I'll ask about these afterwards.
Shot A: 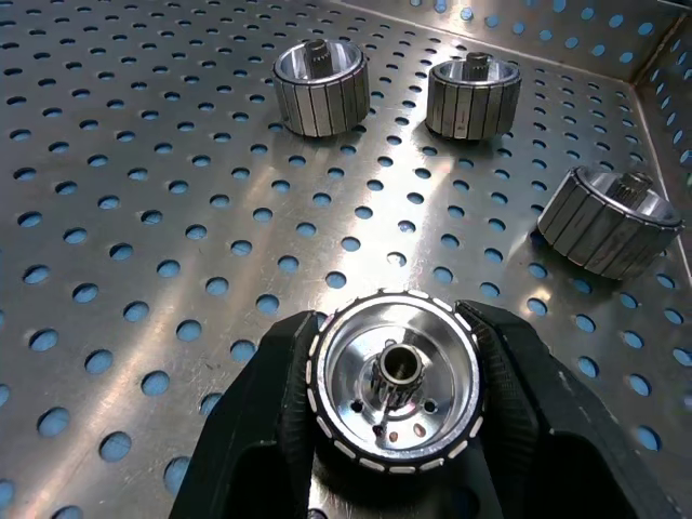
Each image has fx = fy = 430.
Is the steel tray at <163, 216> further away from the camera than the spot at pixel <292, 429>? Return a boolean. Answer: True
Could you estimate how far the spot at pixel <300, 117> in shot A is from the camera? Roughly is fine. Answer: Roughly 7 inches from the viewpoint.
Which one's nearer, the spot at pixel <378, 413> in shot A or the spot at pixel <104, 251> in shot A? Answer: The nearer one is the spot at pixel <378, 413> in shot A.
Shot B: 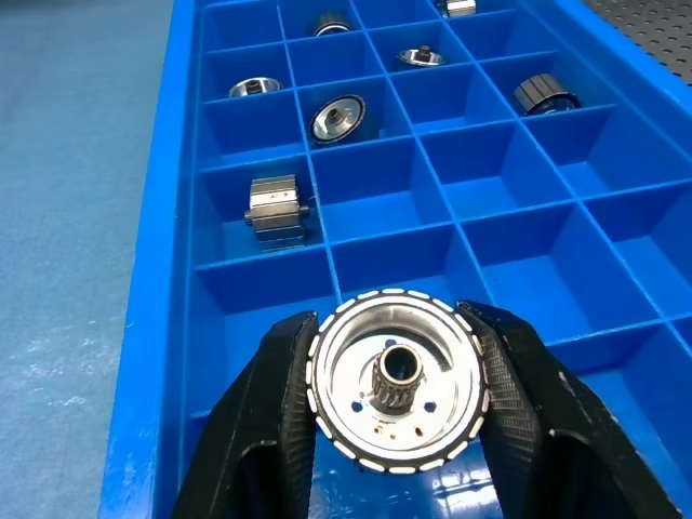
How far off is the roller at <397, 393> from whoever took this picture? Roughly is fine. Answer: Maybe 3 inches.
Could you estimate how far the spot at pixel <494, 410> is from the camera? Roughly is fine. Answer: About 3 inches.
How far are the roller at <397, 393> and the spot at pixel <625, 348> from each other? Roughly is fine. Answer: About 4 inches apart.
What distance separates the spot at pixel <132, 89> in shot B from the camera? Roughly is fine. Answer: 11 inches or so.
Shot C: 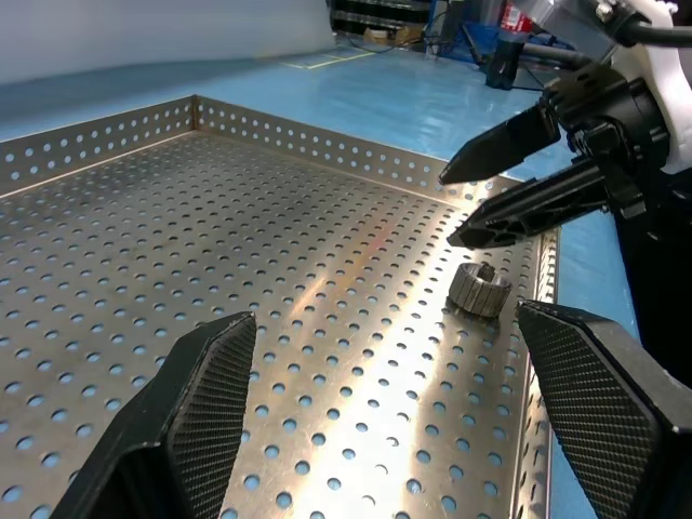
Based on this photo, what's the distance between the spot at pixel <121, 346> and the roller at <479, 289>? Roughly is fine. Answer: Best guess: 8 inches.
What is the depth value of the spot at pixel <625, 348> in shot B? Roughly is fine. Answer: 6 inches.
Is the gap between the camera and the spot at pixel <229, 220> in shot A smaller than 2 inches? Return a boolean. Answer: False
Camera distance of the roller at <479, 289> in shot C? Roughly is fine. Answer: It's 10 inches away.
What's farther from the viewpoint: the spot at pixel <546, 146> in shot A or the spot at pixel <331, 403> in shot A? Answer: The farther one is the spot at pixel <546, 146> in shot A.
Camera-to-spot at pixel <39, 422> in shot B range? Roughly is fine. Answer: The spot at pixel <39, 422> in shot B sits about 6 inches away.
